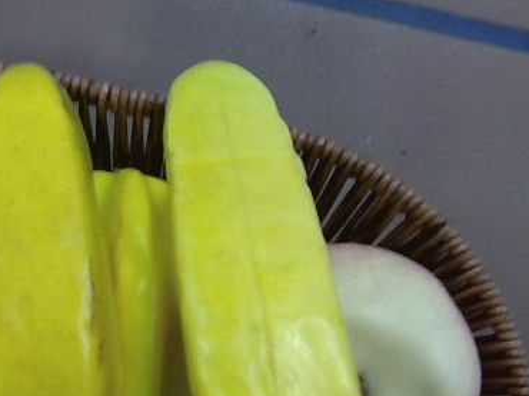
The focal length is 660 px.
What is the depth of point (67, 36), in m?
0.28
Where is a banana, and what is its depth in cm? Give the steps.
Position in the image: (273, 375)
Opposite edges: (184, 343), (342, 319)
Apparent size = √((342 − 184)² + (343 − 319)²) = 160 px
Physical size ≈ 3.1 cm
Depth = focal length × physical size ÷ apparent size = 660 × 3.1 ÷ 160 = 12.8 cm
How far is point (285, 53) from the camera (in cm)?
28.3
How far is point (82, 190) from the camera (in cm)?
18.0
